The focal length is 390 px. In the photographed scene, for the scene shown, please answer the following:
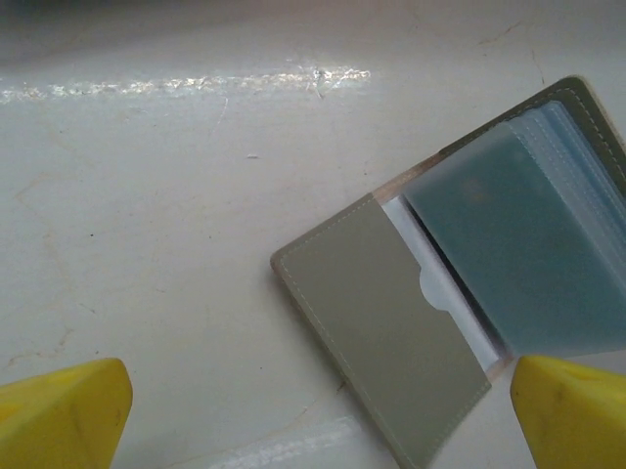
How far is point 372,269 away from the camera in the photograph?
0.160m

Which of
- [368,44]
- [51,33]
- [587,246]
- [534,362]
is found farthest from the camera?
[368,44]

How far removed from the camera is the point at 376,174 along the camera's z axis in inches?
7.05

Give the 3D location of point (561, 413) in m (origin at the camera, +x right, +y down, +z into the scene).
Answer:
(0.050, 0.036, 0.076)

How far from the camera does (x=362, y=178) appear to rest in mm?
177

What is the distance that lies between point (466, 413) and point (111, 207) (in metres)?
0.170

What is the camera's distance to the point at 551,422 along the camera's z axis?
80mm

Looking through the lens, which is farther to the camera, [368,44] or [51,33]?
[368,44]

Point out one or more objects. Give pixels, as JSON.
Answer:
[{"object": "blue clear pockets", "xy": [518, 248]}]

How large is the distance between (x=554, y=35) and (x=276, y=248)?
0.207 meters

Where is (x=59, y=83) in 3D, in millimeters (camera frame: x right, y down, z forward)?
(-100, -59, 149)

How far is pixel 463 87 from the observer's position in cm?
20.0

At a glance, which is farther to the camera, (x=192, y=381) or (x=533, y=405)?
(x=192, y=381)

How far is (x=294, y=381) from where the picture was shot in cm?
15.6

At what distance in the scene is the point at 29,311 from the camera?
13.6 cm

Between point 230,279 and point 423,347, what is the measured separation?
85 millimetres

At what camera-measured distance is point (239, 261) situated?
0.517 ft

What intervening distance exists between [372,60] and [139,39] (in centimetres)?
10.6
